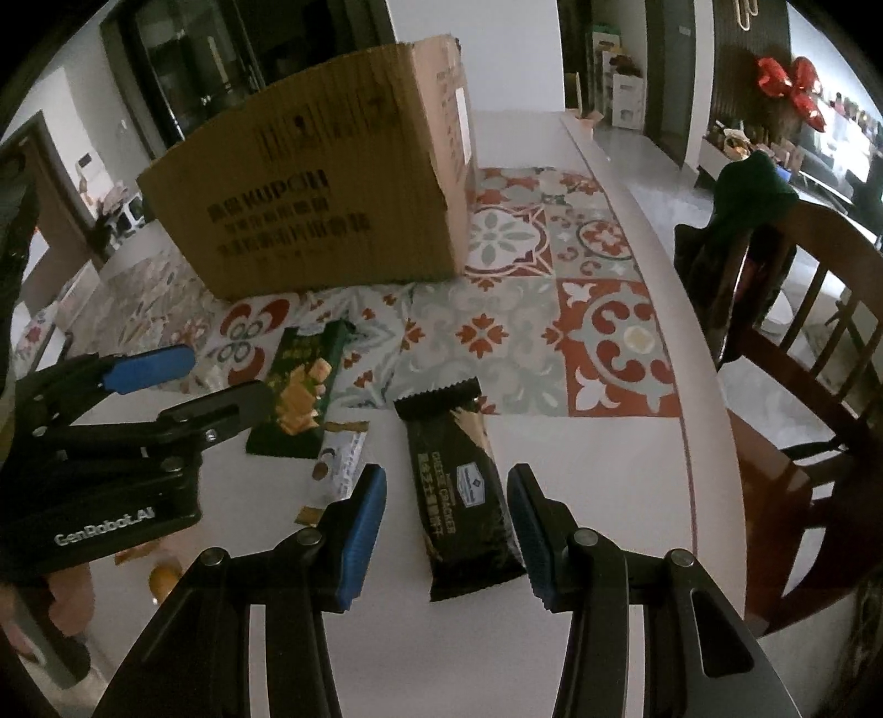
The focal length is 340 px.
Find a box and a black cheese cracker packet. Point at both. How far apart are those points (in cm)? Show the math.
Box: at (338, 175), depth ≈ 15.0 cm
Black cheese cracker packet: at (461, 500), depth ≈ 13.2 cm
Offset across the image ≈ 16.9 cm
Depth offset = 15.0 - 13.2 = 1.8 cm
Straight-line distance = √(offset across the image² + depth offset²) = √(16.9² + 1.8²) = 17.0 cm
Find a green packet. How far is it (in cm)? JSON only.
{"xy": [302, 375], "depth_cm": 17.9}
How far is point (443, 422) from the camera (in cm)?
15.2
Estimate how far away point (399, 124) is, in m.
0.123
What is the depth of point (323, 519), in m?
0.085
